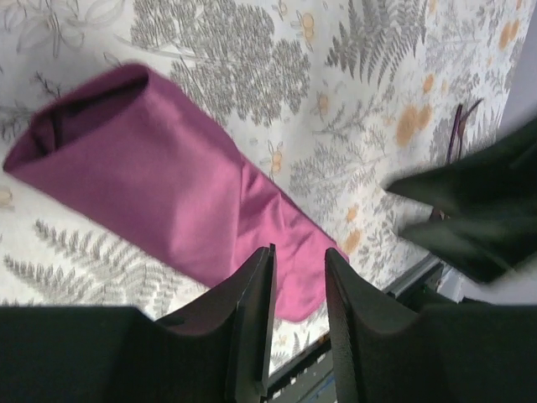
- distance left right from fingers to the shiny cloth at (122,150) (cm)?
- Left 6.9 cm
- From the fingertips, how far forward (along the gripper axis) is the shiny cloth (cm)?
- 2.5 cm
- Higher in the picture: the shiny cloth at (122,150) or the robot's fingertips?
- The shiny cloth at (122,150)
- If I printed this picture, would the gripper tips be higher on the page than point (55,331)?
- Yes
